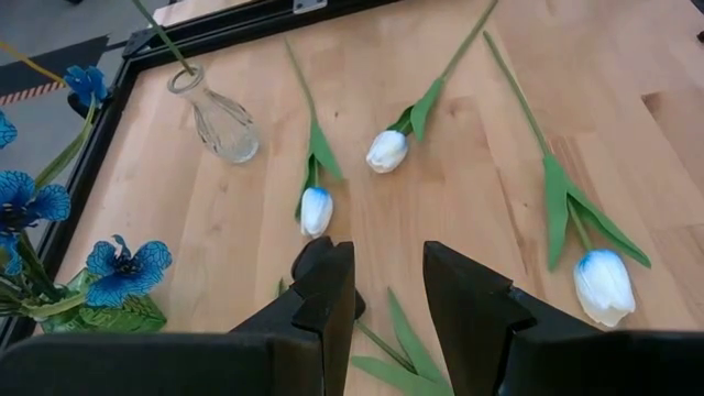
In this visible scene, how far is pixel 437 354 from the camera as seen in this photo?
267 millimetres

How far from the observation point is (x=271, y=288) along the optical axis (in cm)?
32.9

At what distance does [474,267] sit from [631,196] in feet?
0.945

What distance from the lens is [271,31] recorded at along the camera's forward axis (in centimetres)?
54.7

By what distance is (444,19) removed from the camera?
467 millimetres

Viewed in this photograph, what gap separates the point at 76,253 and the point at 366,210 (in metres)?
0.349

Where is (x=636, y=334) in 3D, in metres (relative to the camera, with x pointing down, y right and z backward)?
(0.014, 0.029, -0.036)

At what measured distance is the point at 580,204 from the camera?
0.920ft

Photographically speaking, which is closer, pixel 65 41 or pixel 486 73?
pixel 486 73

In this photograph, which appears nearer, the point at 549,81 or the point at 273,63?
the point at 549,81

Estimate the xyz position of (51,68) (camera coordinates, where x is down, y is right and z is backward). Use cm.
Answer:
(-97.6, -223.2, -258.9)

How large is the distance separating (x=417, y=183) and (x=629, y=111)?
20.9 centimetres

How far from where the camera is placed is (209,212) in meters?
0.394

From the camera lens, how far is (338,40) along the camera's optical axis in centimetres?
50.0

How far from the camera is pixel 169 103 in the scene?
0.521 metres

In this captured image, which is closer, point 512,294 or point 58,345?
point 58,345

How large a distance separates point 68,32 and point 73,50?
341mm
